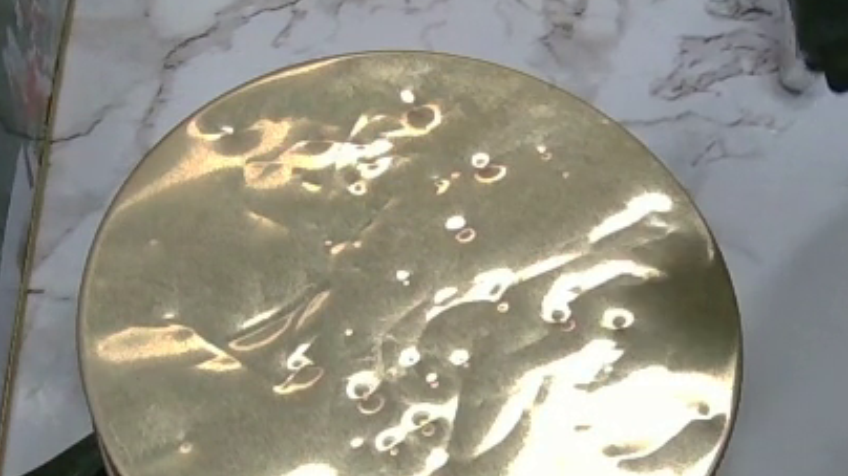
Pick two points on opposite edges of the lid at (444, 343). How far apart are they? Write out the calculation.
Physical size ≈ 8.0 cm
Edges: (98, 432), (726, 271)
Size in pixels = √((726 - 98)² + (432 - 271)²) = 648 px
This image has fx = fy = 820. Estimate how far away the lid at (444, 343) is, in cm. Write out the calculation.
Depth = focal length × physical size / size in pixels = 820 × 8.0 / 648 = 10.1 cm
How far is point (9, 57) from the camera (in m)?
0.157
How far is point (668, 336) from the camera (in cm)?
10.3
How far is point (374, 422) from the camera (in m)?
0.094
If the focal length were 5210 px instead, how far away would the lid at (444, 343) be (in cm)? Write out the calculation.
Depth = focal length × physical size / size in pixels = 5210 × 8.0 / 648 = 64.3 cm
